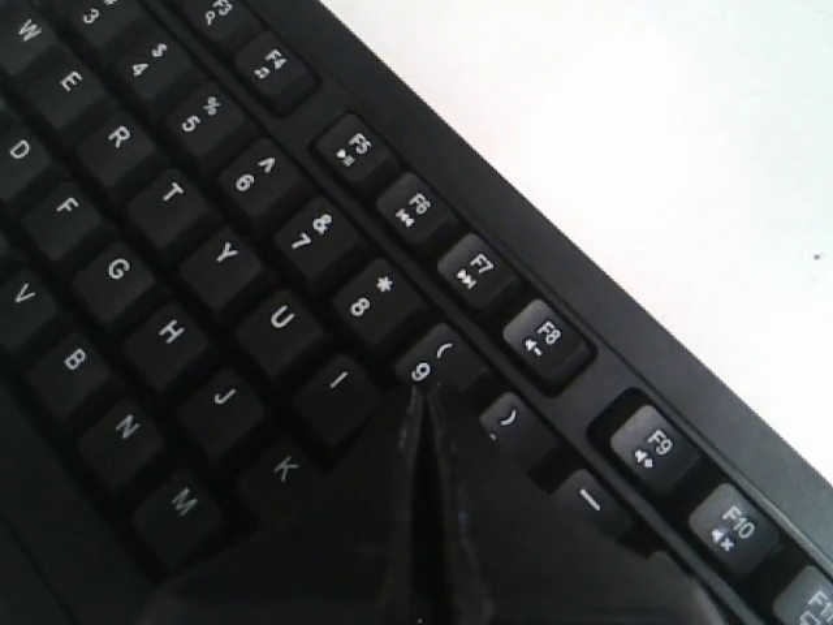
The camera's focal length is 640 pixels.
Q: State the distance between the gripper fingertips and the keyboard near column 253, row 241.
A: 6.0 centimeters
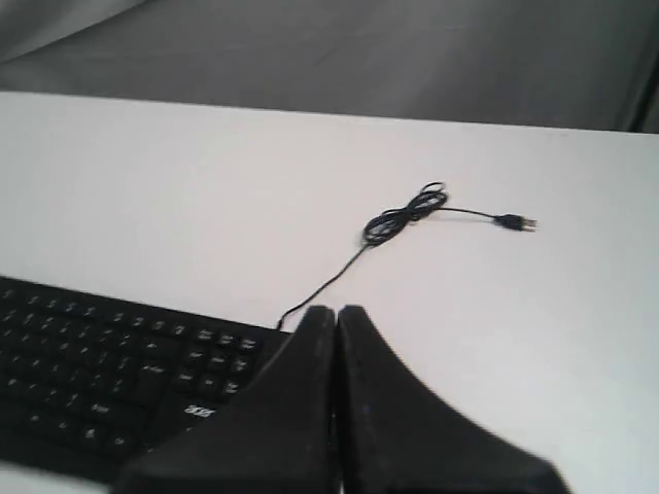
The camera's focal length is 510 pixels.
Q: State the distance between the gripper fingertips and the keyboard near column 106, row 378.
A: 34.0 centimeters
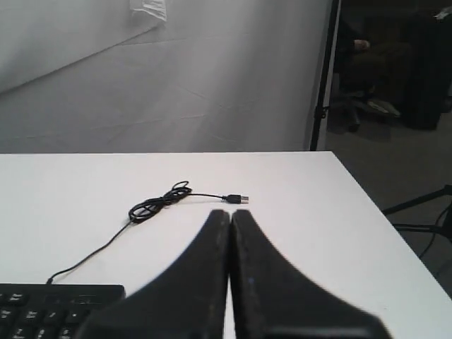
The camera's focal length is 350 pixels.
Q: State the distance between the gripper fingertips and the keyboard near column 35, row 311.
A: 28.5 centimeters
